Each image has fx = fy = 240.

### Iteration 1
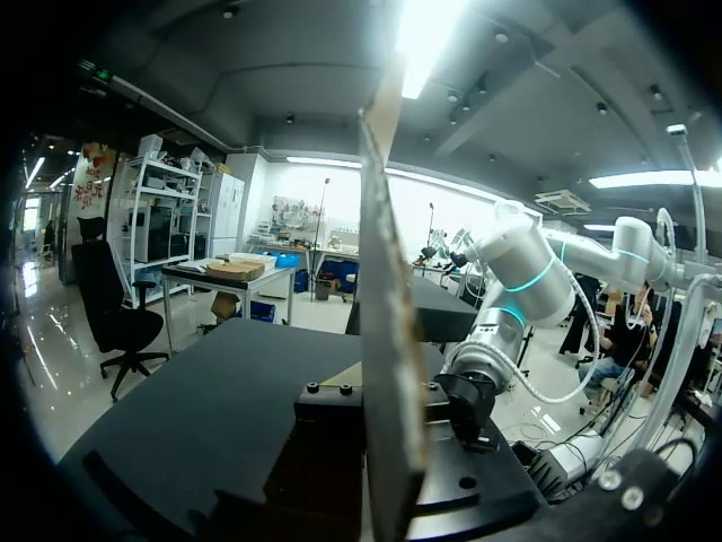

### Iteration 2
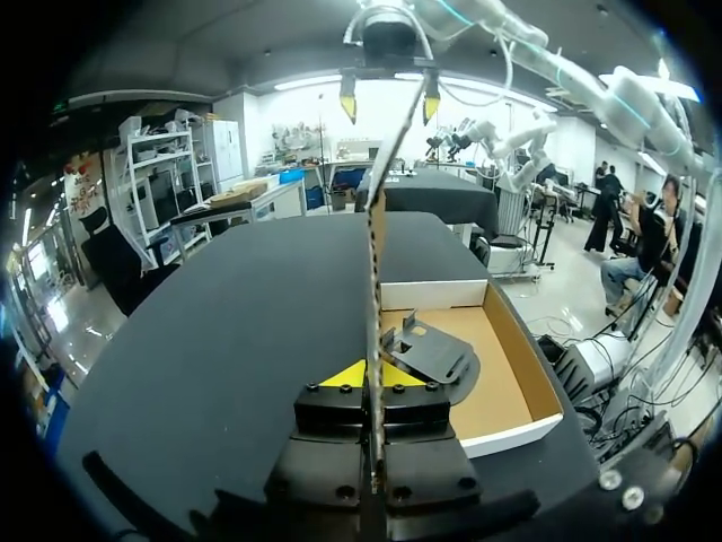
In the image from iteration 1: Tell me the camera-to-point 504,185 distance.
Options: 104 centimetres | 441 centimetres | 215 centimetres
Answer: 441 centimetres
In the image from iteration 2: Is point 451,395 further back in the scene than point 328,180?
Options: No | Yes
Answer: No
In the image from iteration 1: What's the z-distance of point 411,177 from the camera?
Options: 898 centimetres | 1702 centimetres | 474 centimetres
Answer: 474 centimetres
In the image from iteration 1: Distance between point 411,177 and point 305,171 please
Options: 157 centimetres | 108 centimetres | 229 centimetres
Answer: 229 centimetres
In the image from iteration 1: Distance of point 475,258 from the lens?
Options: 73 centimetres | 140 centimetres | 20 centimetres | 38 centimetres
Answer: 140 centimetres
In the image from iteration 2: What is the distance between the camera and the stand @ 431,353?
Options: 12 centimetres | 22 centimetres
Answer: 22 centimetres
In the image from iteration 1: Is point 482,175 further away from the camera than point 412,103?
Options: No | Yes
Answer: Yes
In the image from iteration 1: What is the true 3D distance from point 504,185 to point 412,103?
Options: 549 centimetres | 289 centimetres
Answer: 289 centimetres
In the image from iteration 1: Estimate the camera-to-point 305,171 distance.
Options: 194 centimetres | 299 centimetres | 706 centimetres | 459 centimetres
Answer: 459 centimetres
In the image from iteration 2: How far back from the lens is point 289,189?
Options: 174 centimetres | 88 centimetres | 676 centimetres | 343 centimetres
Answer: 174 centimetres
